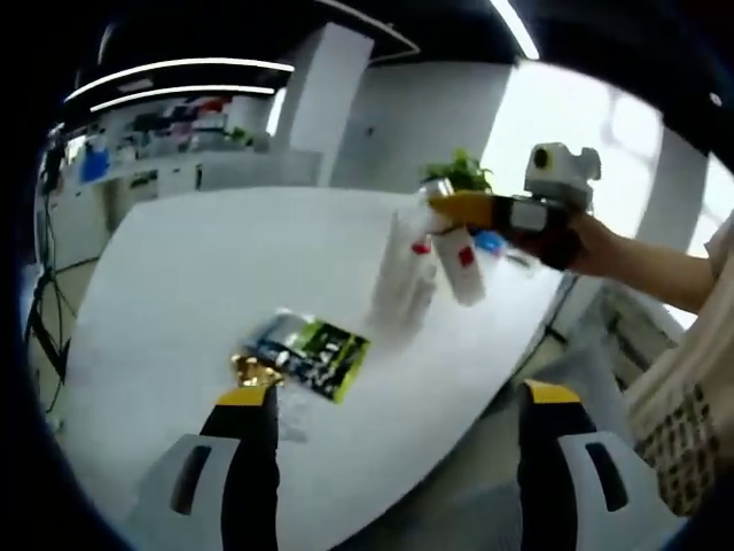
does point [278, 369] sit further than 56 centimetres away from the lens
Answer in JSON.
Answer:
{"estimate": false}
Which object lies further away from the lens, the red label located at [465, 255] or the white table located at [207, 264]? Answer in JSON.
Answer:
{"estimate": "white table"}
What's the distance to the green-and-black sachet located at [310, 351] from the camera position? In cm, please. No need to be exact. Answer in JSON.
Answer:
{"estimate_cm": 31}
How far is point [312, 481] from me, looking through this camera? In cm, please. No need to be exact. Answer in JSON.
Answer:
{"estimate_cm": 17}
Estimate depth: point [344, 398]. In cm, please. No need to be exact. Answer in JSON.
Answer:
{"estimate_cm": 27}
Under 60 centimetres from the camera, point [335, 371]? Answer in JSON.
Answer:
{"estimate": true}
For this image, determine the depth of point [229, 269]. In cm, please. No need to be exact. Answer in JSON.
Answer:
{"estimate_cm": 41}
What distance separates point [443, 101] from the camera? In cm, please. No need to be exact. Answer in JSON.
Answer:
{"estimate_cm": 219}
